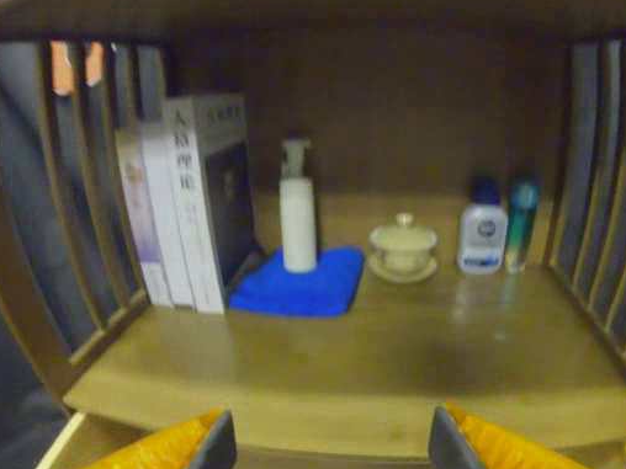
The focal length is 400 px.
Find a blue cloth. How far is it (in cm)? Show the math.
Pixel: (281, 293)
Opposite edges: (237, 288), (358, 280)
Size in pixels = √((358 − 237)² + (288 − 280)²) = 121 px
Physical size ≈ 14.3 cm
Depth = focal length × physical size / size in pixels = 400 × 14.3 / 121 = 47.3 cm
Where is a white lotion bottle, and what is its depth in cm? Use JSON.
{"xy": [297, 207], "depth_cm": 49.0}
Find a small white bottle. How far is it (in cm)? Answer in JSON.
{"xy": [483, 219], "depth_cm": 47.2}
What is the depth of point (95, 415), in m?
0.279
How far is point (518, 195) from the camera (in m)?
0.465
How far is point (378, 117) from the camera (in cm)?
46.6
